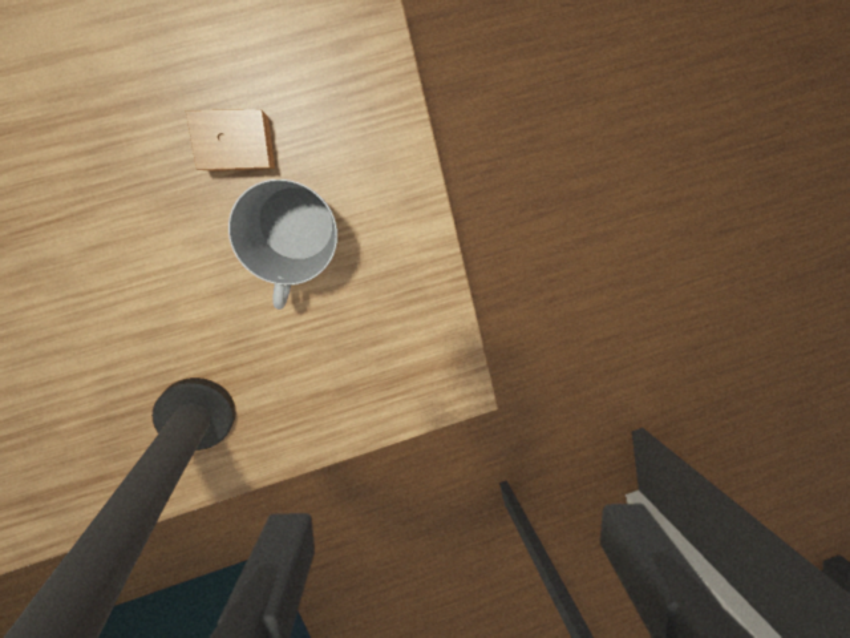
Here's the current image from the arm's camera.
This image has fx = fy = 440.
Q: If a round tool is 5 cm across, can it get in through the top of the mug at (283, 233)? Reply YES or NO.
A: YES
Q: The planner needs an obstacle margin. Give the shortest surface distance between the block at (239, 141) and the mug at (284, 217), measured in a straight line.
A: 2 cm
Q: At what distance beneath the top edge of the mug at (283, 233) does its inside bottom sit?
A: 11 cm
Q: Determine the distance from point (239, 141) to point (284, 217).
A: 9 cm
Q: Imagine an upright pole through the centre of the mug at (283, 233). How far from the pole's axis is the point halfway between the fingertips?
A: 9 cm
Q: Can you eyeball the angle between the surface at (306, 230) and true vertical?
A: 90°
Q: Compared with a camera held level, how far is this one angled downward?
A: 71°
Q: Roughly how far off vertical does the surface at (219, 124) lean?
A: 90°
